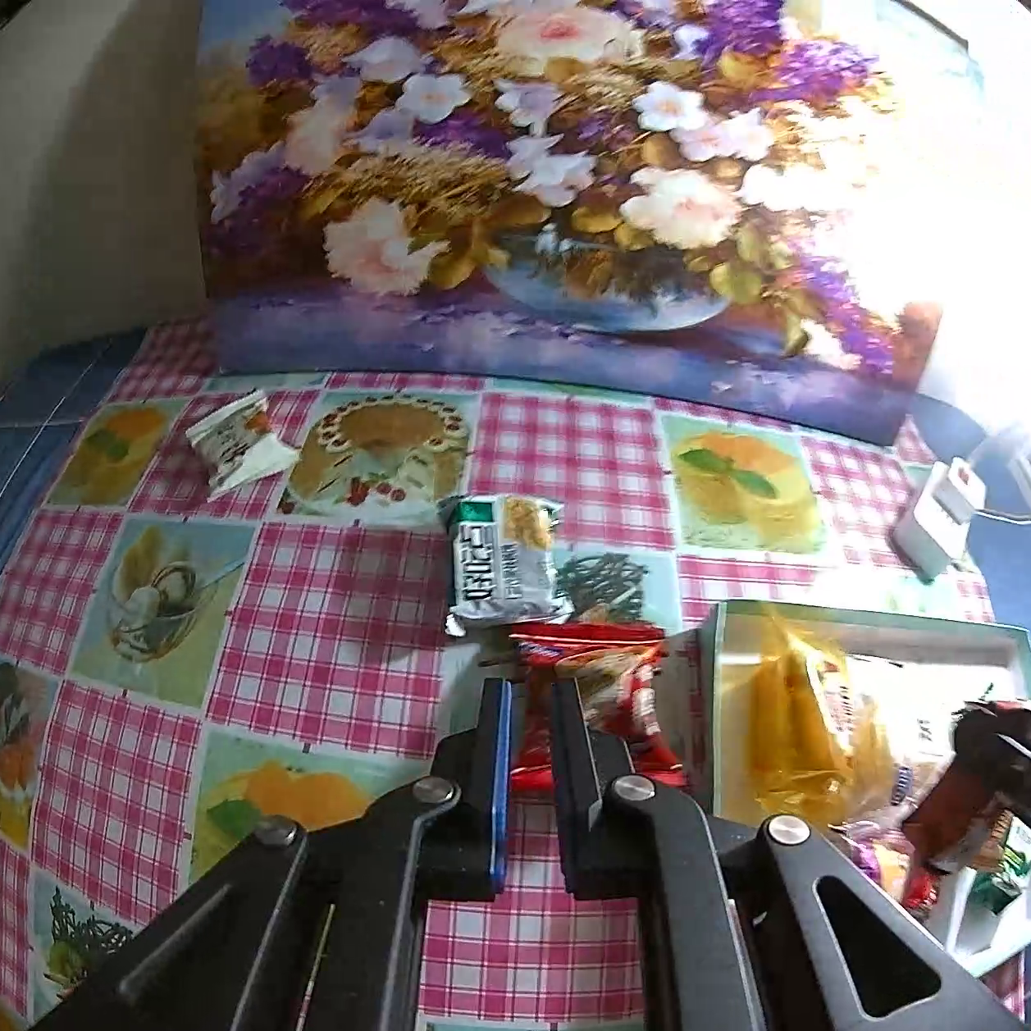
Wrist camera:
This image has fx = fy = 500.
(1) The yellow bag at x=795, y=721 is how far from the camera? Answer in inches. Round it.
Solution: 8 inches
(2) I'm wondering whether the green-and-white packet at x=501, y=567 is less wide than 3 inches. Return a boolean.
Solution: true
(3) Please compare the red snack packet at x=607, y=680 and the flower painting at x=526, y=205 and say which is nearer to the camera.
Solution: the red snack packet
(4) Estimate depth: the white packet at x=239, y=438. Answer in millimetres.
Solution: 286 millimetres
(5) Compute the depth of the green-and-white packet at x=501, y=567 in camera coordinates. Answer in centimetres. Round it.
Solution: 24 centimetres
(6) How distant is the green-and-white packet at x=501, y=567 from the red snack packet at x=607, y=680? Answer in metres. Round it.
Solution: 0.08 metres
